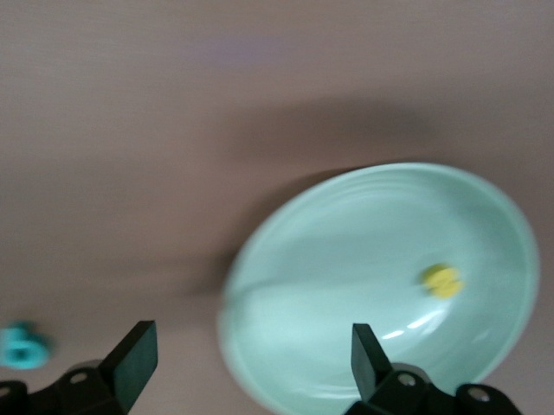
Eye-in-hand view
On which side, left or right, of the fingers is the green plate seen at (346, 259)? Right, judging by the image.
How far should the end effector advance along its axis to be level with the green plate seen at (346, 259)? 5.6 cm or so.
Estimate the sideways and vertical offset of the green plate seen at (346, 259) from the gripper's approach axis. Go 5.5 cm to the right and 2.0 cm up.
